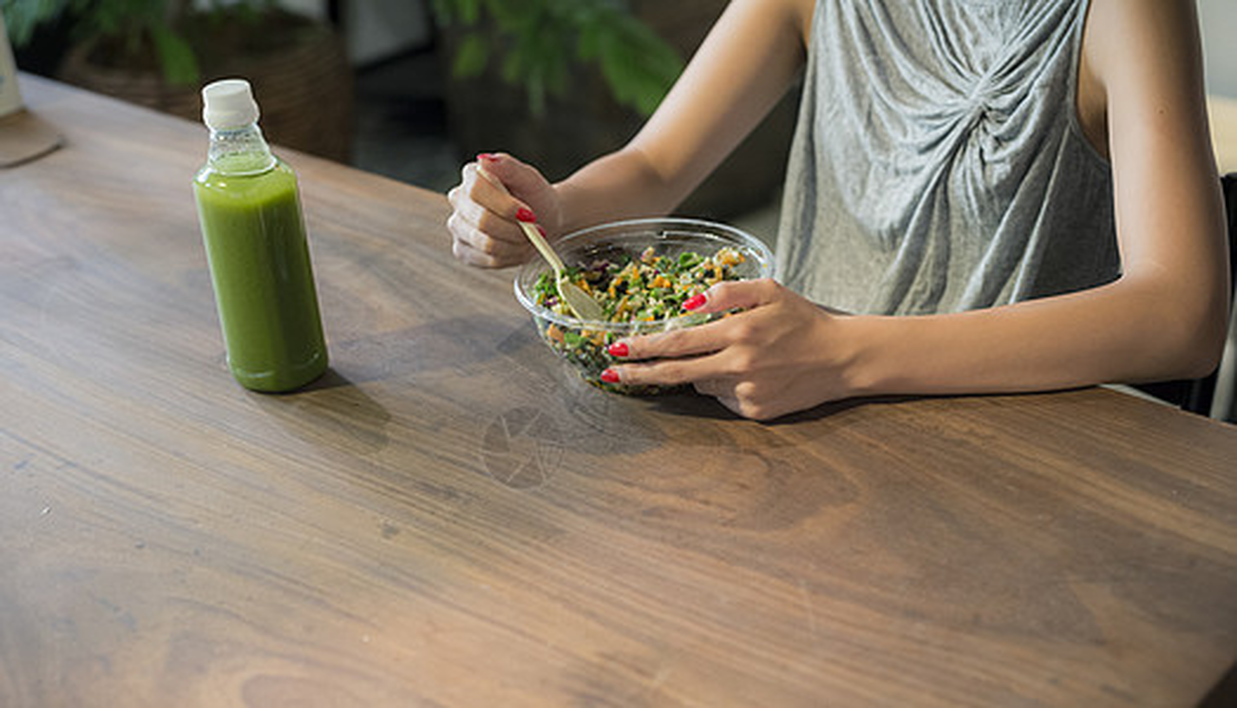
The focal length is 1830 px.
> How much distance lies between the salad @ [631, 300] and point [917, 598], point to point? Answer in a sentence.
Taking depth into account, the salad @ [631, 300] and point [917, 598] are 10.8 in apart.
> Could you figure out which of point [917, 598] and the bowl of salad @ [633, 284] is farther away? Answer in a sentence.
Of the pair point [917, 598] and the bowl of salad @ [633, 284], the one farther out is the bowl of salad @ [633, 284].
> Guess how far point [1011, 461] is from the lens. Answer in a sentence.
From the viewpoint of this photo, point [1011, 461] is 41.0 in away.
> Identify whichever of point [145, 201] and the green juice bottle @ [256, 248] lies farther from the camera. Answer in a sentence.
Out of point [145, 201] and the green juice bottle @ [256, 248], the one further from the camera is point [145, 201].
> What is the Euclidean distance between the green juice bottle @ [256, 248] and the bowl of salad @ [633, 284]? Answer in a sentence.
From the green juice bottle @ [256, 248] to the bowl of salad @ [633, 284] it is 9.1 in.
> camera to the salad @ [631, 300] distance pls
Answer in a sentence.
The range from the camera to the salad @ [631, 300] is 44.0 in.
